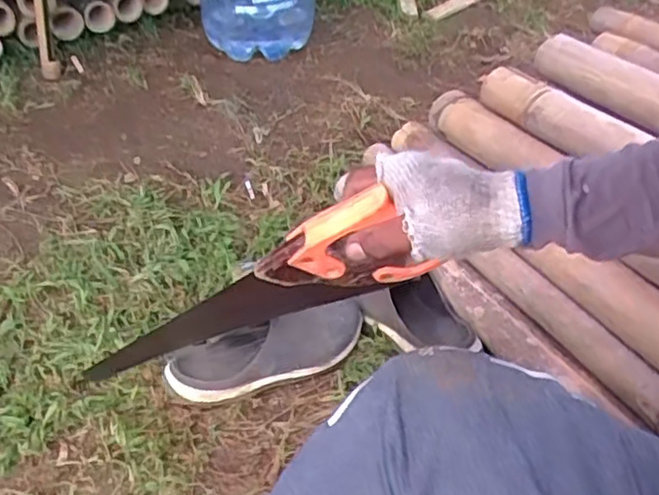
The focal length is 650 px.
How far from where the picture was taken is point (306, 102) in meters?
1.402

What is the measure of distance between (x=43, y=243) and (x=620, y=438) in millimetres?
856

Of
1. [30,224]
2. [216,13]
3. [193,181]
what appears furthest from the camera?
[216,13]

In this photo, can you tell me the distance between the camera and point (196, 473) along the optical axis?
697 millimetres

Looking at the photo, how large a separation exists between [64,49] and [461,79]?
0.875 m

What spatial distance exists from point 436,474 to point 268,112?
1.024m

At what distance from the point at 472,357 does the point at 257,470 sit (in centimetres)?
32.3

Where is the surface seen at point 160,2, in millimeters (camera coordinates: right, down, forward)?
(-393, -569, 1501)

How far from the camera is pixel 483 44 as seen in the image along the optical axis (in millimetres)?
1566

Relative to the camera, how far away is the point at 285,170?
1235 mm

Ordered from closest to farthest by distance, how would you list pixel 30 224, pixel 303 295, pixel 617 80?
pixel 303 295, pixel 617 80, pixel 30 224

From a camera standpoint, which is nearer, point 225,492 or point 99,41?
point 225,492

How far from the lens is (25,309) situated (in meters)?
0.899

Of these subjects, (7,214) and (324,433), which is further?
(7,214)

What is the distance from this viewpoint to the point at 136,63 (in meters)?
1.416

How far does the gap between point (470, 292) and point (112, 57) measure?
0.995 metres

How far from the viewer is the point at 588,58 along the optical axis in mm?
928

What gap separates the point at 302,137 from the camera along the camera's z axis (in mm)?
1292

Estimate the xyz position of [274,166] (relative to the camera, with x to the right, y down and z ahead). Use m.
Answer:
(-0.104, -0.154, 1.238)

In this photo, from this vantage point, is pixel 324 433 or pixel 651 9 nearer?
pixel 324 433

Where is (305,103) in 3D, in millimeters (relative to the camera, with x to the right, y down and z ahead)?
(-52, -307, 1394)

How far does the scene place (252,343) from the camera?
2.732 feet

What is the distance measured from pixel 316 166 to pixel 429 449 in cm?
83.3
